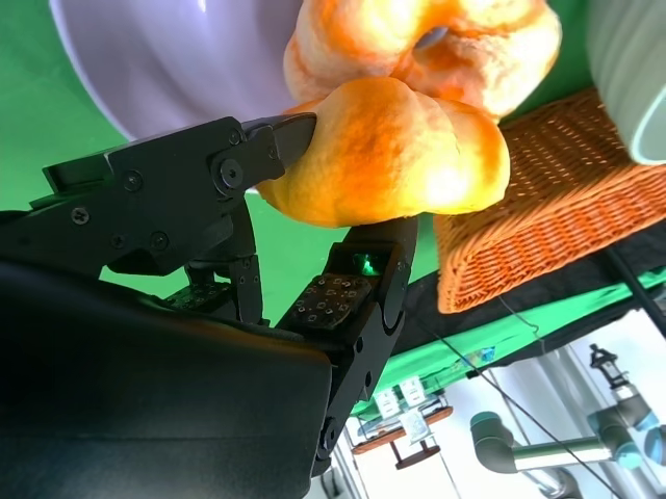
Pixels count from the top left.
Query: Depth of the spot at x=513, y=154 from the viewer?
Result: 29.2 cm.
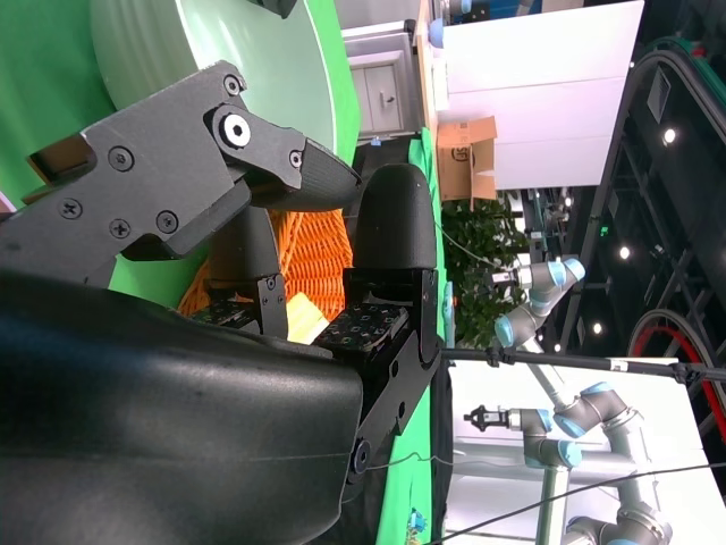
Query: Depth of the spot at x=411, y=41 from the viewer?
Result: 213.8 cm.
